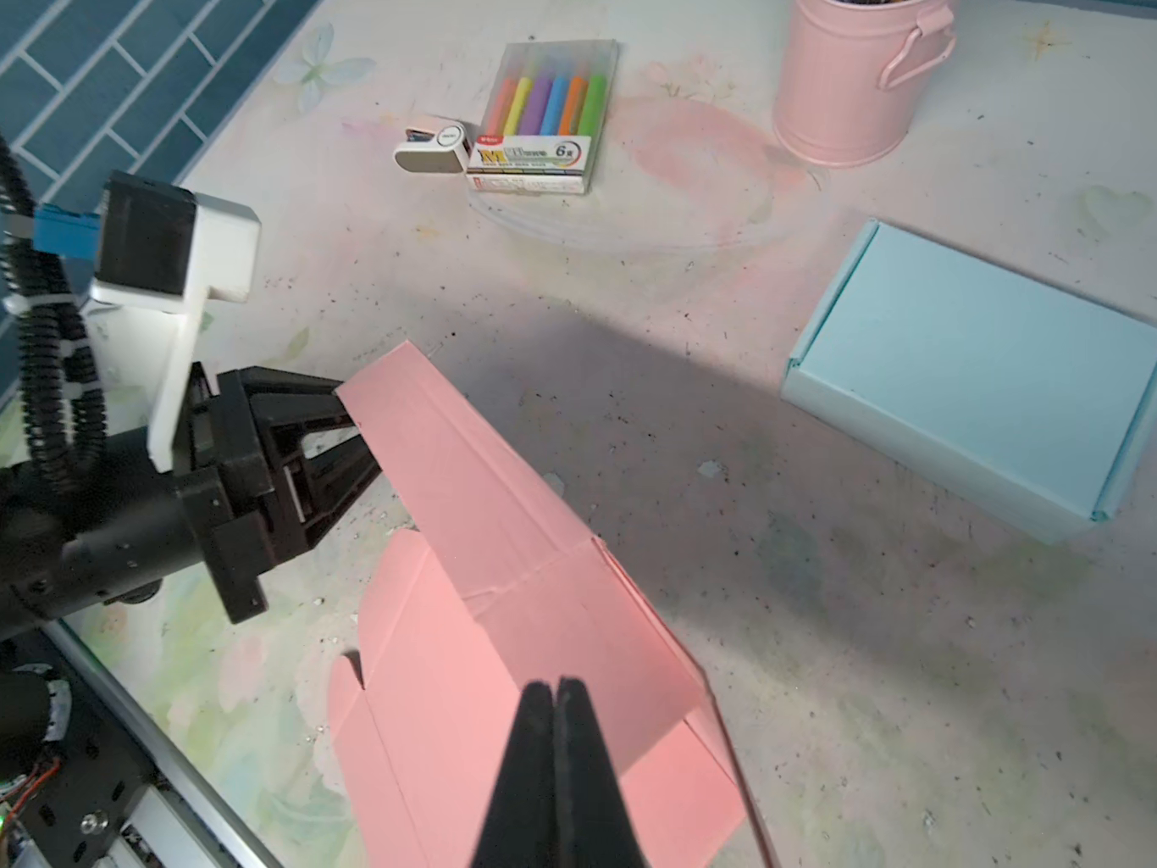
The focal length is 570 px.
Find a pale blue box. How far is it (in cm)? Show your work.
Pixel: (999, 382)
Edge pixels: (933, 480), (1023, 276)
Span in pixels = sqrt((1023 - 933)**2 + (480 - 276)**2) = 223 px
True span ~ 11.4 cm
Distance = focal length * true span / span in pixels = 570 * 11.4 / 223 = 29.1 cm
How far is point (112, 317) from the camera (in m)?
0.207
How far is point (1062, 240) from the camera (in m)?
0.357
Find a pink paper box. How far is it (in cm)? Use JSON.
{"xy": [502, 601], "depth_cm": 16.3}
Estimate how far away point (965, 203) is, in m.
0.380
